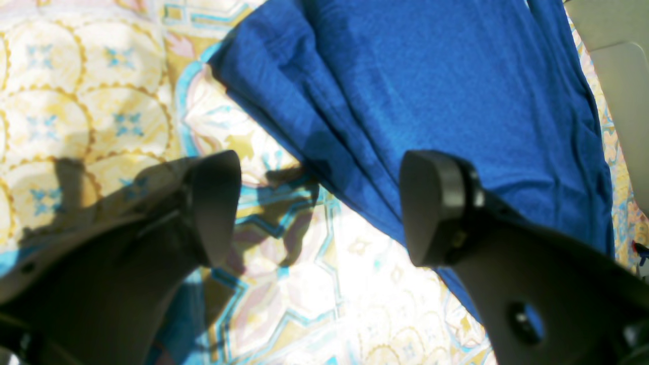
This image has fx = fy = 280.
[request] For this photo, is pixel (48, 214) or pixel (554, 110) closer to the camera?
A. pixel (554, 110) B. pixel (48, 214)
[reply] B
[request] For this photo, is pixel (209, 308) or pixel (443, 39) closer to the camera?
A. pixel (443, 39) B. pixel (209, 308)
[reply] B
[request] For this photo, is pixel (424, 341) or pixel (518, 278) closer to the camera?
A. pixel (518, 278) B. pixel (424, 341)
[reply] A
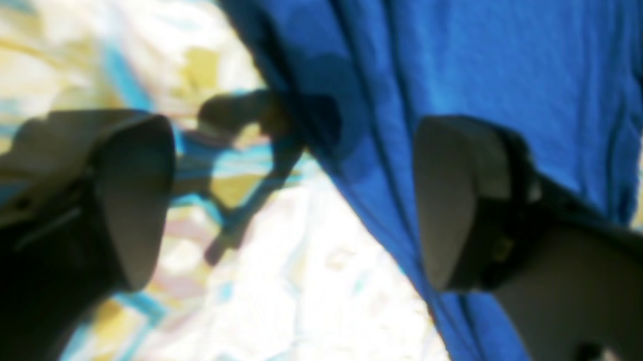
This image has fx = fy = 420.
[request] For this photo, is pixel (500, 288) or pixel (140, 322) closer to the camera?
A. pixel (140, 322) B. pixel (500, 288)
[reply] B
[request] For this photo, is pixel (23, 327) or pixel (438, 298) closer to the camera?
A. pixel (438, 298) B. pixel (23, 327)
[reply] B
[request] For this photo, is pixel (345, 37) or pixel (14, 232) closer to the camera?
A. pixel (345, 37) B. pixel (14, 232)
[reply] B
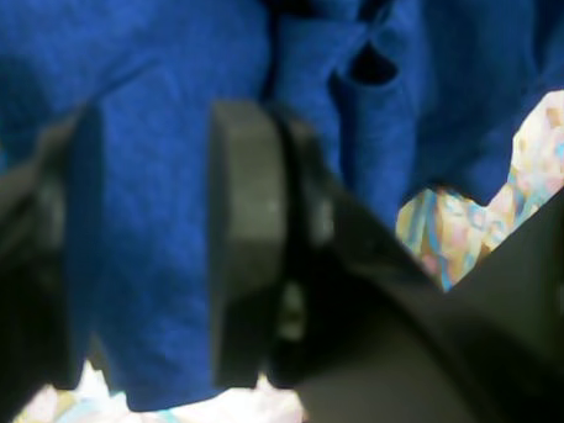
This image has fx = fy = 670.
[request] For this photo, is pixel (193, 25) or pixel (248, 152) closer to the camera?
A. pixel (248, 152) B. pixel (193, 25)
[reply] A
[request] For this photo, is pixel (538, 122) or pixel (242, 242) closer to the camera?
A. pixel (538, 122) B. pixel (242, 242)
[reply] B
[request] For this photo, is pixel (153, 42) or pixel (464, 154) closer to the camera?
A. pixel (464, 154) B. pixel (153, 42)
[reply] B
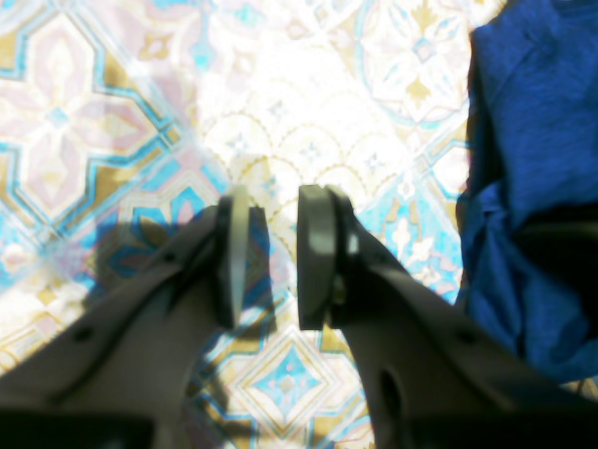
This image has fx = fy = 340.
[request] For this photo, is pixel (218, 150) or pixel (488, 57) closer to the camera?
A. pixel (218, 150) B. pixel (488, 57)
[reply] A
[request] For this photo, is pixel (114, 169) or pixel (494, 232) closer to the camera?
A. pixel (494, 232) B. pixel (114, 169)
[reply] B
